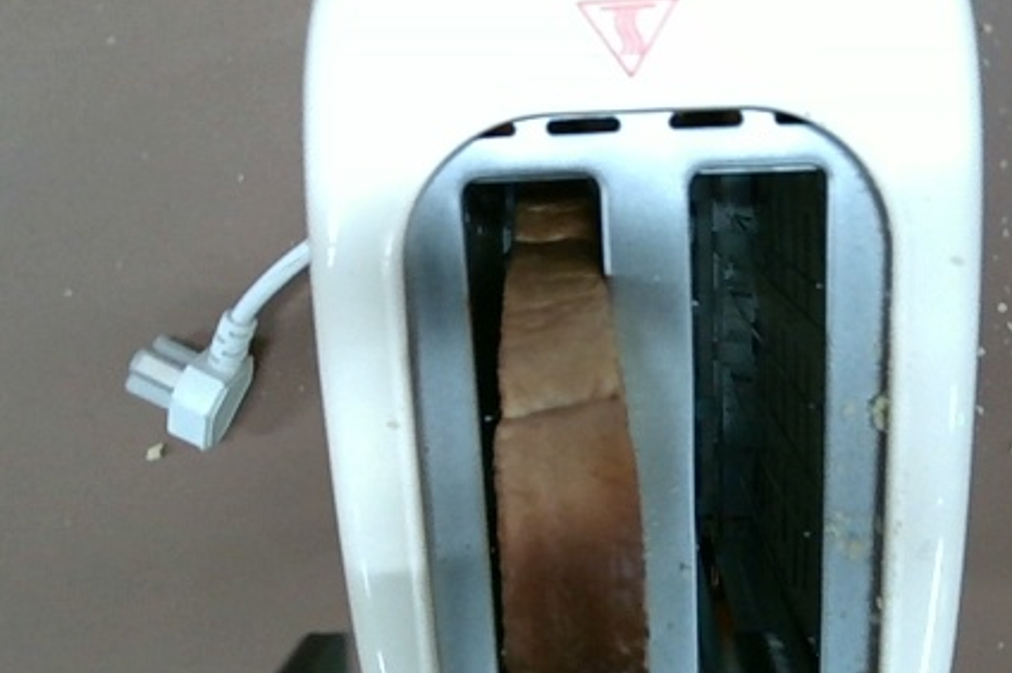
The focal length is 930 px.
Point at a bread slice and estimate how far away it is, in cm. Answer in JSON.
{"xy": [566, 576], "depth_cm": 11.6}
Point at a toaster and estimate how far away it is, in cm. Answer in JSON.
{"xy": [636, 287], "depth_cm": 17.3}
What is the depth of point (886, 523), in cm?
17.9
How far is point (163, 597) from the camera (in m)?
0.361
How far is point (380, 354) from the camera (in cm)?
17.1
